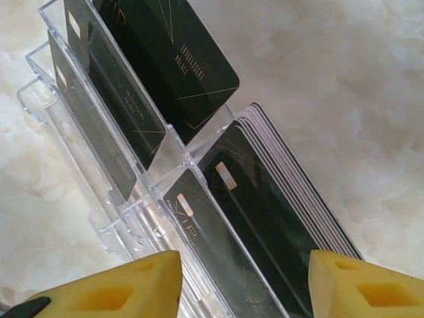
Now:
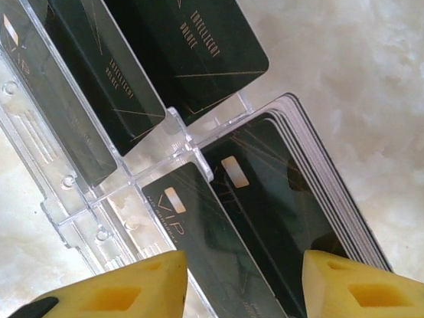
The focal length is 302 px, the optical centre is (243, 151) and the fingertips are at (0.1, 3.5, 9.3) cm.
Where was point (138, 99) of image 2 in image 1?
[148, 120]
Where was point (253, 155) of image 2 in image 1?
[235, 159]
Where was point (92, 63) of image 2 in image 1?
[119, 95]
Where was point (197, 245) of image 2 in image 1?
[209, 246]
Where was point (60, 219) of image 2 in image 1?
[102, 228]
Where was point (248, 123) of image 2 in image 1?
[226, 131]
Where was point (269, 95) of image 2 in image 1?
[285, 103]
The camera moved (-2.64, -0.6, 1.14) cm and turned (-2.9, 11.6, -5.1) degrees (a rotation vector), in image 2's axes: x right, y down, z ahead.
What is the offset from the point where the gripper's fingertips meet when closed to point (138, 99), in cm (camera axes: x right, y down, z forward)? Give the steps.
Same point in image 1: (148, 120)
Lens distortion: small
Without the rotation = (148, 120) rotated by (2.9, -11.6, 5.1) degrees = (78, 89)
Parallax in x = 78 - 138 = -60 px
Pixels from centre = 78 - 243 = -165 px
Depth = (focal length * move right - pixels from centre * move ahead) / parallax = (302 * (-2.64) - (-165) * 1.14) / (-60) = (-797.28 - (-188.1)) / (-60) = -609.18 / (-60) = 10.2 cm
Right of the camera = (x - centre x) * depth / focal length = (138 - 243) * 10.2 / 302 = -3.5 cm
Down from the camera = (y - centre y) * depth / focal length = (99 - 151) * 10.2 / 302 = -1.8 cm
From the fingertips = (right, down, depth) - fingertips = (-3.5, -1.8, 10.2) - (0.1, 3.5, 9.3) = (-3.6, -5.3, 0.9) cm
Between the fingers? no
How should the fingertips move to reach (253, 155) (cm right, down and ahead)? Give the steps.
Same point in image 1: (235, 159)
Lens distortion: small
Without the rotation = (235, 159) rotated by (2.9, -11.6, 5.1) degrees = (173, 140)
Parallax in x = 173 - 253 = -80 px
Pixels from centre = 173 - 243 = -70 px
Depth = (focal length * move right - pixels from centre * move ahead) / parallax = (302 * (-2.64) - (-70) * 1.14) / (-80) = (-797.28 - (-79.8)) / (-80) = -717.48 / (-80) = 9.0 cm
Right of the camera = (x - centre x) * depth / focal length = (253 - 243) * 9.0 / 302 = 0.3 cm
Down from the camera = (y - centre y) * depth / focal length = (155 - 151) * 9.0 / 302 = 0.1 cm
From the fingertips = (right, down, depth) - fingertips = (0.3, 0.1, 9.0) - (0.1, 3.5, 9.3) = (0.2, -3.4, -0.3) cm
Between the fingers? no
